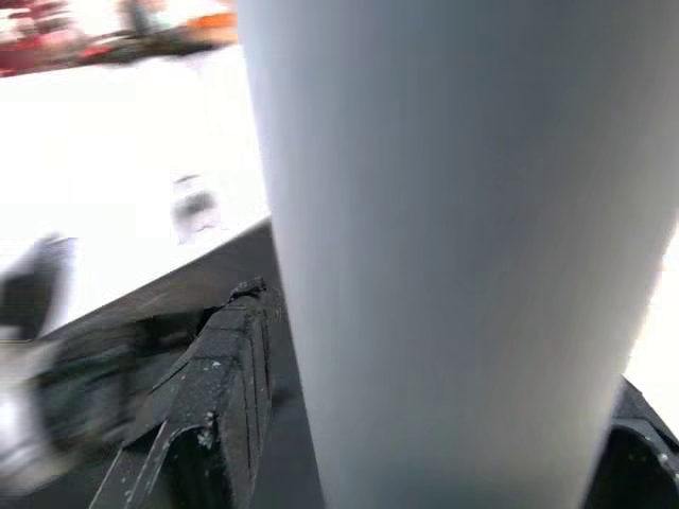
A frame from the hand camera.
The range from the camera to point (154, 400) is 2.5 inches.
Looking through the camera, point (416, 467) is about 2.2 inches away.
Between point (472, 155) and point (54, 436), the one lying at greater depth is point (54, 436).
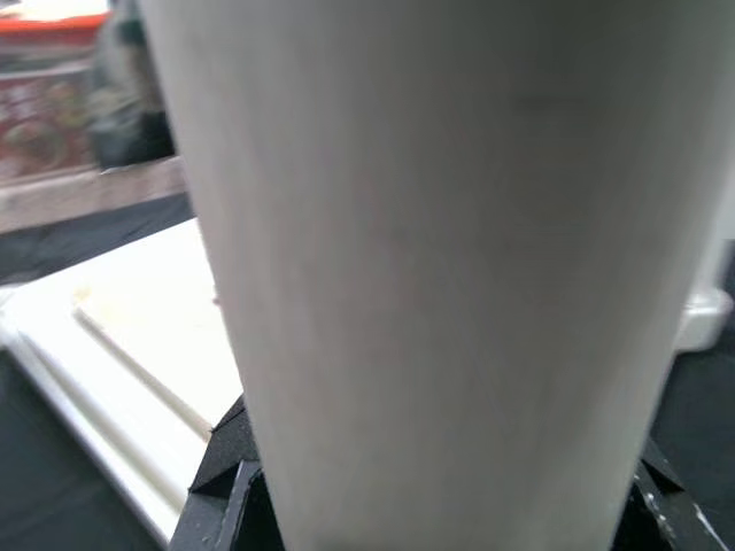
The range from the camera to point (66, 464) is 11.1 inches.
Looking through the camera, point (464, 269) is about 1.7 inches away.
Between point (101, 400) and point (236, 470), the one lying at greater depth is point (101, 400).
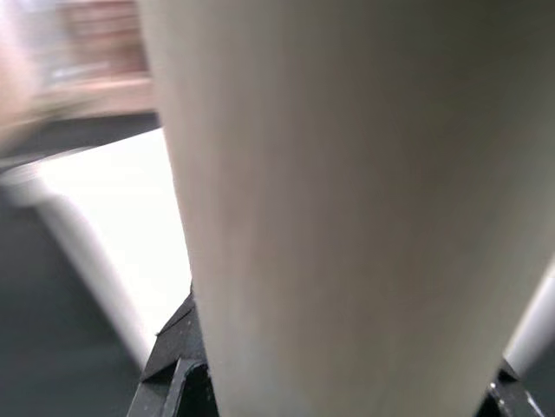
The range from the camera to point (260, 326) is 1.9 inches.
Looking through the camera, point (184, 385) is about 2.3 inches away.
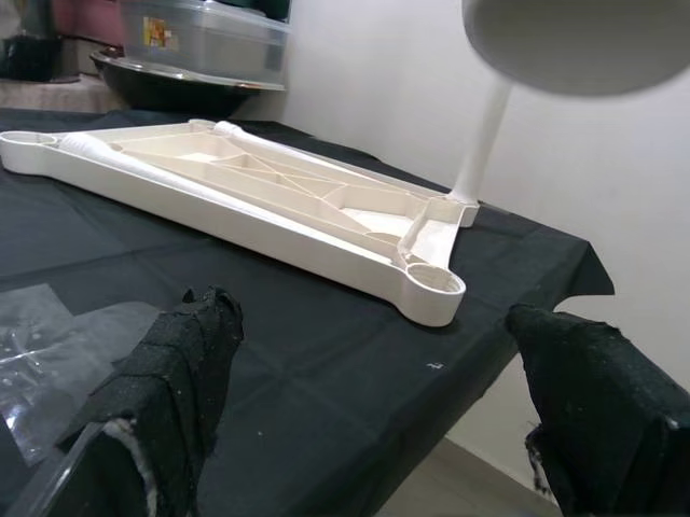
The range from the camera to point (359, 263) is 15.7 inches.
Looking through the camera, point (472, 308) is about 16.7 inches away.
